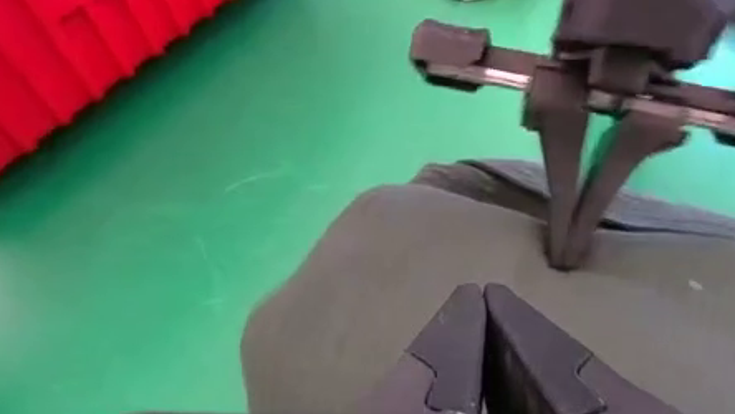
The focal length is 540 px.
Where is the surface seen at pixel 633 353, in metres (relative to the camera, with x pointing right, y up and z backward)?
(0.120, -0.066, -0.230)

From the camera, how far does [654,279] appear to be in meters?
0.249

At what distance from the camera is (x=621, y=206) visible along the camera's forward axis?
11.19 inches

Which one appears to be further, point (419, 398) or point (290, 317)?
point (290, 317)

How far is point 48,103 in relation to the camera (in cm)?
39.8

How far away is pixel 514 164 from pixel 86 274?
0.271 metres

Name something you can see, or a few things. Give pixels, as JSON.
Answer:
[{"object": "cloth", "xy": [560, 312]}]

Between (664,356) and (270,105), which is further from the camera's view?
(270,105)

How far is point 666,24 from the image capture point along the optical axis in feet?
0.663

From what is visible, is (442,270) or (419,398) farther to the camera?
(442,270)

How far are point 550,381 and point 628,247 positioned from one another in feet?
0.745

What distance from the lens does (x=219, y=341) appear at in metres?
0.294

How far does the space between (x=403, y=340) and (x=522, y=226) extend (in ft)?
0.294

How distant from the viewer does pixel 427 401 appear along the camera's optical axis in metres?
0.060

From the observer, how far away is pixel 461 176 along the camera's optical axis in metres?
0.322

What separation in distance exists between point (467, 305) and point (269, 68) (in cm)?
40.6

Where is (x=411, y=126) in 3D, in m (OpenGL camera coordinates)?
(0.032, 0.057, -0.383)

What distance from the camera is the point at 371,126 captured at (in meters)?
0.391
